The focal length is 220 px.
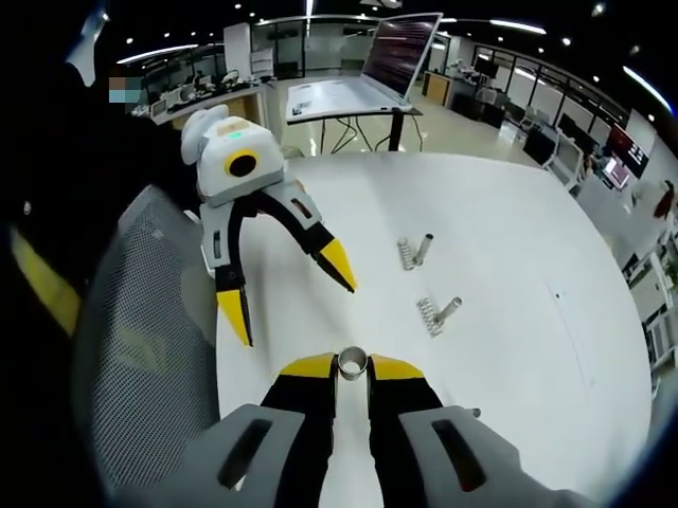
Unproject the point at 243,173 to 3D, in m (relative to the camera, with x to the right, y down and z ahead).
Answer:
(-0.084, -0.069, 0.157)

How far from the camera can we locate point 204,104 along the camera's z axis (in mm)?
1307

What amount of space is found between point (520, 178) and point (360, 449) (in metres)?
0.827

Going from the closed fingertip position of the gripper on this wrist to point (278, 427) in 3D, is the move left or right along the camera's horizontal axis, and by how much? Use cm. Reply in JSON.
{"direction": "left", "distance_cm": 2.4}

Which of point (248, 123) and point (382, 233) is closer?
point (248, 123)

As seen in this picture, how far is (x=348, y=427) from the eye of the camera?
0.640ft

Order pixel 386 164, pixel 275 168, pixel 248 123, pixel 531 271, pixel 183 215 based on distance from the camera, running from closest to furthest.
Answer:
pixel 248 123, pixel 275 168, pixel 183 215, pixel 531 271, pixel 386 164

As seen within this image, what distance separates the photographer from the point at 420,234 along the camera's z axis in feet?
1.202

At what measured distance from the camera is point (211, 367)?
0.800 ft

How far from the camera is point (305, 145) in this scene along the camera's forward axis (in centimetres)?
225.9

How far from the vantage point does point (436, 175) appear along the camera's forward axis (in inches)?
19.27

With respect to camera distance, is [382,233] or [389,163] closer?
[382,233]

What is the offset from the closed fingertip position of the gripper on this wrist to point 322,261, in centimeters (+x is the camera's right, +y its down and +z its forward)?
(-2.6, -5.9, 7.1)

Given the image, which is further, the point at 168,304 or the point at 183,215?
the point at 183,215

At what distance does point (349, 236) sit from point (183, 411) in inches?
13.76

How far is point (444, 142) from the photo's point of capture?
254.0 cm

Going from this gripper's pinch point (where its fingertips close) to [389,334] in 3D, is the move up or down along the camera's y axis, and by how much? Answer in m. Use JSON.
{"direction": "down", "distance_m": 0.033}

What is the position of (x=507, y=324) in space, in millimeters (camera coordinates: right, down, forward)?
(242, 100, 267)

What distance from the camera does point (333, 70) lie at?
4256 millimetres

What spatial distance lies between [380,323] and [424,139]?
2.949m

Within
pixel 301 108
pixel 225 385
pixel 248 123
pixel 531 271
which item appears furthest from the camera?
pixel 301 108

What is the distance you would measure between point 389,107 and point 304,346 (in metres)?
0.458

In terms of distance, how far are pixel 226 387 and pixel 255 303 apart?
0.403 feet

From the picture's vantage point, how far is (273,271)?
31.3 centimetres

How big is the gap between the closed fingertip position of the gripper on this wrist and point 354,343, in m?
0.137

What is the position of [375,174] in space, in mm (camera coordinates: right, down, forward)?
(61, -188, 472)

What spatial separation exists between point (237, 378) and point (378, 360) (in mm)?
209
